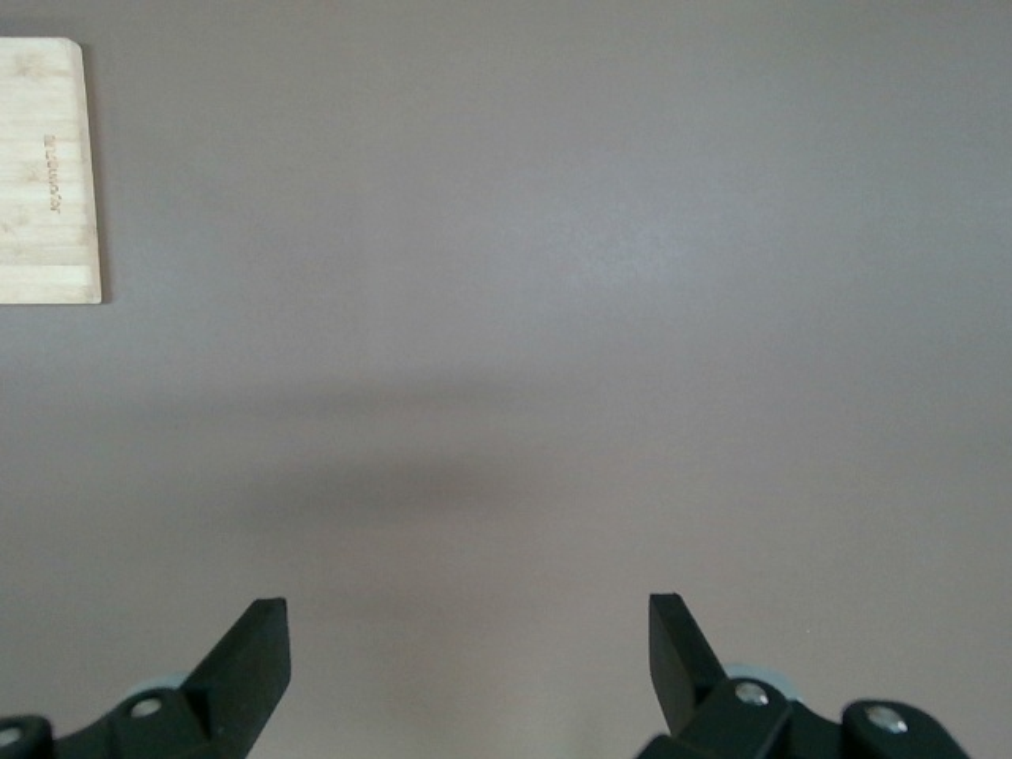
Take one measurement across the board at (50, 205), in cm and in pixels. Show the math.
True size ≈ 24.1 cm
Edge pixels: (50, 38), (50, 302)
Apparent size = 302 − 38 = 264 px
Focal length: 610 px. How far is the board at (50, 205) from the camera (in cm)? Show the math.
Distance = focal length × true size ÷ apparent size = 610 × 24.1 ÷ 264 = 55.7 cm
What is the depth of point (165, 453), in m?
0.612
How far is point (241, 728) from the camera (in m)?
0.129
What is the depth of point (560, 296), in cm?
58.7
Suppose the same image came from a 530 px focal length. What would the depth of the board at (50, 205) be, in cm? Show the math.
Distance = focal length × true size ÷ apparent size = 530 × 24.1 ÷ 264 = 48.4 cm
